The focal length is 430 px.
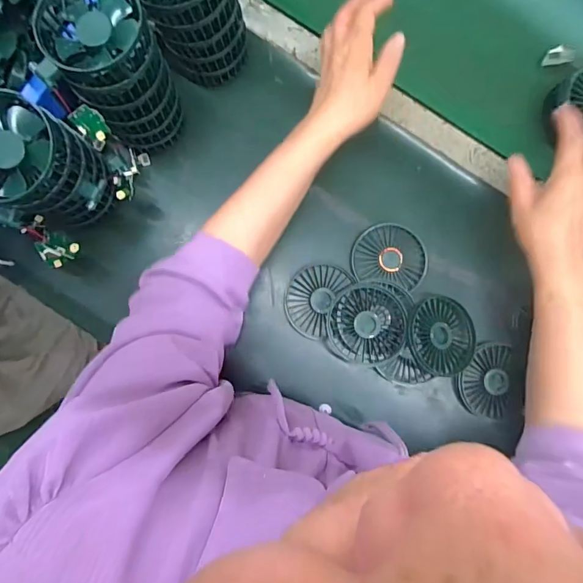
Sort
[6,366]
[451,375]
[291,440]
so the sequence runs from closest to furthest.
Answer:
[291,440] → [451,375] → [6,366]

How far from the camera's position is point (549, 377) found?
41.6 cm

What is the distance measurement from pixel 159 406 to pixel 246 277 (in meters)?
0.185

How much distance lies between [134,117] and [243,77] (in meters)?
0.161

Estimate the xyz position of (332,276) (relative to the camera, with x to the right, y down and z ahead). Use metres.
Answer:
(0.048, -0.017, 0.497)

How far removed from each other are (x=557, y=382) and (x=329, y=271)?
0.254 metres

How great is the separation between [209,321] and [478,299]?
31.9cm

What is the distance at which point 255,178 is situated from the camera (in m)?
0.407

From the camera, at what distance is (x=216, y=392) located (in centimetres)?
29.2

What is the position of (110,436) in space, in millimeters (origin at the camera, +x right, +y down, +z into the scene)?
(-91, 72, 213)

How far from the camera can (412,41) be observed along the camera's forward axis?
1.711ft

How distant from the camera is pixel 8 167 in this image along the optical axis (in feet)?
1.171

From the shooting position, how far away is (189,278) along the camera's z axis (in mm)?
383

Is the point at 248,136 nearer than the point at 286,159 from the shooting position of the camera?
No

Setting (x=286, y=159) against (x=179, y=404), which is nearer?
(x=179, y=404)

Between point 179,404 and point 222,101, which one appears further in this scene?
point 222,101

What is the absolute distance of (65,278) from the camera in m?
0.479

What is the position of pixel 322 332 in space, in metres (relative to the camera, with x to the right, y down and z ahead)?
(0.036, 0.047, 0.488)

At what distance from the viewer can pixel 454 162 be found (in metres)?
0.500

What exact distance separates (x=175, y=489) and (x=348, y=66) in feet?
1.223

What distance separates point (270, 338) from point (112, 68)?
307 millimetres

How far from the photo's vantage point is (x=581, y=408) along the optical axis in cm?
40.1

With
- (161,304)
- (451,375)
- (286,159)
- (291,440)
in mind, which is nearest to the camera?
(291,440)
